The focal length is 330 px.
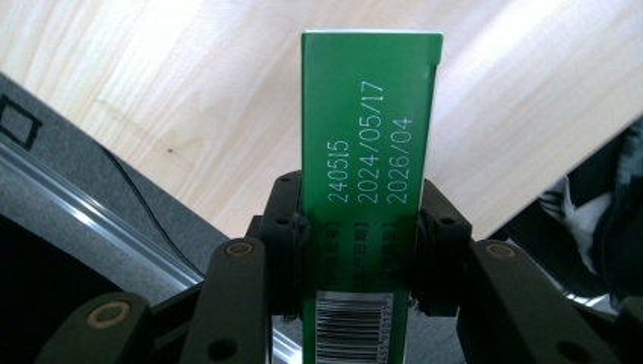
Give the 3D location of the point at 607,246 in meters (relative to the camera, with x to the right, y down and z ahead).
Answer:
(0.293, 0.066, 0.334)

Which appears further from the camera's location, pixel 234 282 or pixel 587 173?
pixel 587 173

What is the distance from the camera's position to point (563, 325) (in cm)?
5.2

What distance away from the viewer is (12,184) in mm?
1012

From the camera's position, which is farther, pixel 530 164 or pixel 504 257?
pixel 530 164

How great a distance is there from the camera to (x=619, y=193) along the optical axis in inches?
12.00

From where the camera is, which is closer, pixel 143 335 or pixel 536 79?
pixel 143 335

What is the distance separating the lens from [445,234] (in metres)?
0.076

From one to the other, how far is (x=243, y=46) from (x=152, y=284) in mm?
1131

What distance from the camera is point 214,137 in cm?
26.2

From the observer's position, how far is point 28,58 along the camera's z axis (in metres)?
0.249

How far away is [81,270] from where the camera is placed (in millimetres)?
1078

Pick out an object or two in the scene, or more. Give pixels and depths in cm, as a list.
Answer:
- green carton (369, 152): 7.6 cm

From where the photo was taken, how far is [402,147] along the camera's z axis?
7.5cm

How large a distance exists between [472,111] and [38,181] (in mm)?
1247

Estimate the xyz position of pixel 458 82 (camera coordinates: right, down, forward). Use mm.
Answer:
(100, -72, 238)

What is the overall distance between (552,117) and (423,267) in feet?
0.759

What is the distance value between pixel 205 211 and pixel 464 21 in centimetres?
24.9
